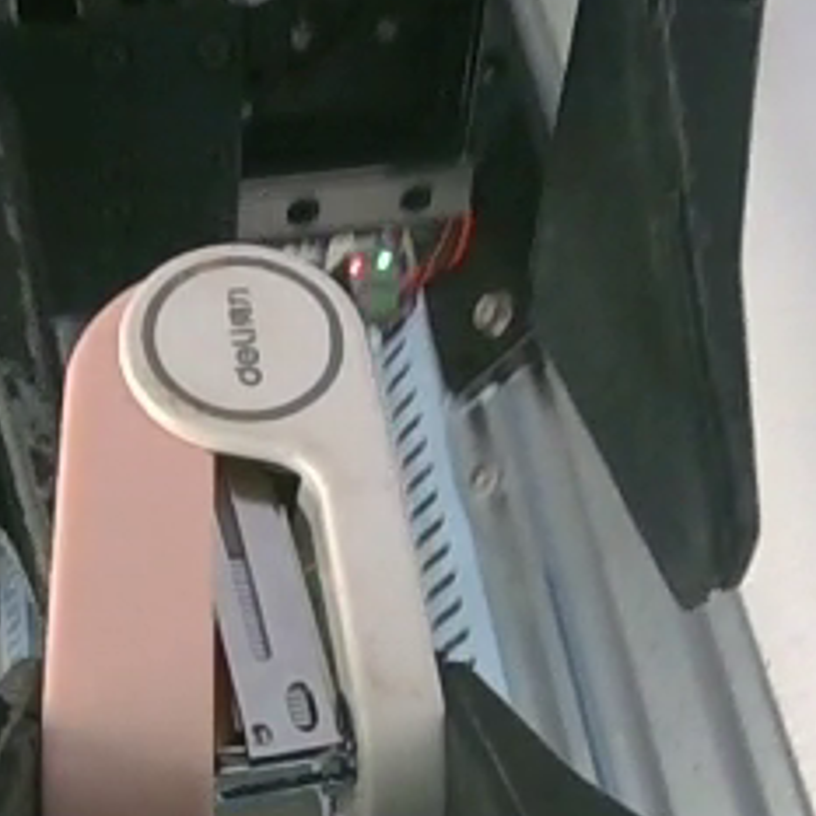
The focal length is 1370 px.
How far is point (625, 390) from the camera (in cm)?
19.4
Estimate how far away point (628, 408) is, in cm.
19.3
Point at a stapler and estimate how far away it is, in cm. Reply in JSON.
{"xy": [239, 628], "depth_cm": 13.0}
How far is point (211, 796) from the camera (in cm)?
12.1
